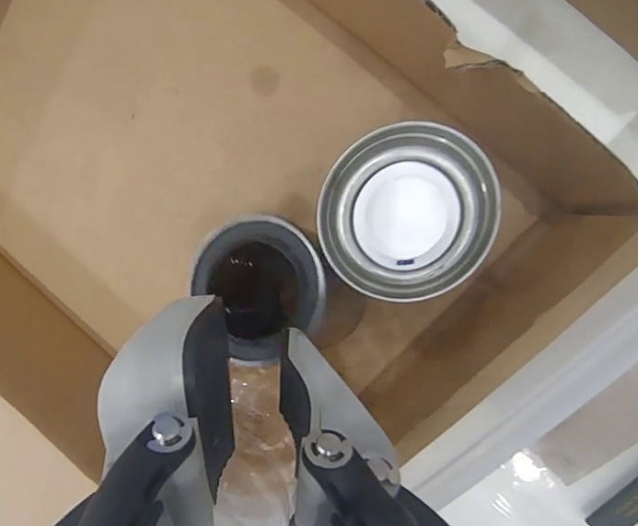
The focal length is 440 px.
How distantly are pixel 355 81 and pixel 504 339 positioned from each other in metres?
0.125

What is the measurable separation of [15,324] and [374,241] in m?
0.204

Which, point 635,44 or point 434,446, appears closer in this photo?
point 434,446

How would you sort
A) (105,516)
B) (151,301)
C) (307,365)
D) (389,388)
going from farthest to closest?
(151,301), (389,388), (307,365), (105,516)

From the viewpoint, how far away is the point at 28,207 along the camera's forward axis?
23.4cm

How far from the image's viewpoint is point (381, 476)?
0.278 ft

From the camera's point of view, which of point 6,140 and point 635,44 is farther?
point 6,140

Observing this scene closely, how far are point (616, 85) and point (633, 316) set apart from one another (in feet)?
0.398

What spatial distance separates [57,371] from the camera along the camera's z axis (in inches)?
8.10

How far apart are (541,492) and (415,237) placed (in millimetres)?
173

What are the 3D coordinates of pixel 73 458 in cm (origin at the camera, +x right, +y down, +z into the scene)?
(-11.2, 8.8, 17.6)

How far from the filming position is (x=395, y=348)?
0.683ft

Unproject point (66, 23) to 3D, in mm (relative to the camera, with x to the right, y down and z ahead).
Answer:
(-125, -121, 218)

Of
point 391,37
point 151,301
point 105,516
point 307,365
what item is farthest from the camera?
point 151,301

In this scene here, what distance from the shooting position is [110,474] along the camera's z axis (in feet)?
0.241

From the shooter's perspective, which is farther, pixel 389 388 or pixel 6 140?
pixel 6 140

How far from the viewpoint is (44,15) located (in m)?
0.219

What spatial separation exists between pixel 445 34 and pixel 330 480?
128 millimetres

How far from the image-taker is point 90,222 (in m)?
0.229

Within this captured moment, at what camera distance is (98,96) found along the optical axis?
22.0cm

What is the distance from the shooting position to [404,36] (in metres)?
0.164

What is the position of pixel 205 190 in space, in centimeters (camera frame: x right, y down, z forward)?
(-5.5, -3.5, 21.8)
